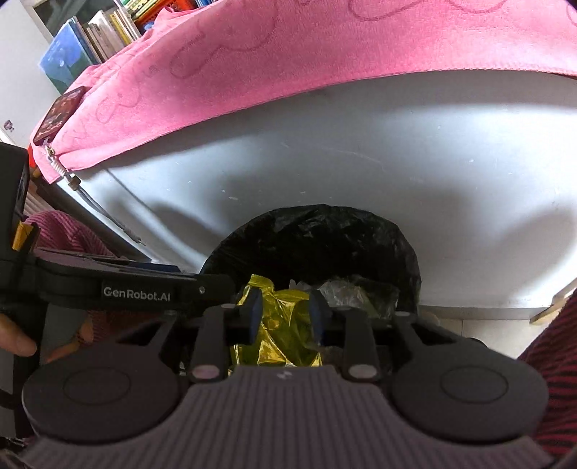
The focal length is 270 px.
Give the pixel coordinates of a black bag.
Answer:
[325, 223]

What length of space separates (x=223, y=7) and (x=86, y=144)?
0.269m

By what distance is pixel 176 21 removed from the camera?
53.5 centimetres

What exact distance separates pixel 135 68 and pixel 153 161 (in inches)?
7.80

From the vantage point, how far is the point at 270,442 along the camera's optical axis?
0.119ft

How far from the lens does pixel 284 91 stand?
157 mm

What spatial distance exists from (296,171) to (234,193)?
0.113 metres

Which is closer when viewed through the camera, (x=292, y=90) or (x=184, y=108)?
(x=292, y=90)

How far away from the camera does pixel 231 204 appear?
0.393 meters

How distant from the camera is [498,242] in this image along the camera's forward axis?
278mm

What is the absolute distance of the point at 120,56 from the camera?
1.438 ft

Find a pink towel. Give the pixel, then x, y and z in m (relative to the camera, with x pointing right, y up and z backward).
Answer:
[325, 54], at (0.022, 0.102, -0.130)

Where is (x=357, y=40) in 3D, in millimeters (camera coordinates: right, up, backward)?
(39, 104, -116)

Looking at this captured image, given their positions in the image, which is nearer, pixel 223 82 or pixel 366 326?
pixel 366 326

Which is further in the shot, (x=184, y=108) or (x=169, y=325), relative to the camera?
(x=184, y=108)

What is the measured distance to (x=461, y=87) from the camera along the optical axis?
0.149 m

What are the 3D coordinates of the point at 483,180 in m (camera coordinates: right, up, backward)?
(0.198, 0.051, -0.214)

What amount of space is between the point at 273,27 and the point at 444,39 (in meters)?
0.096

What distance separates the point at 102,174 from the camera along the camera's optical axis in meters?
0.424
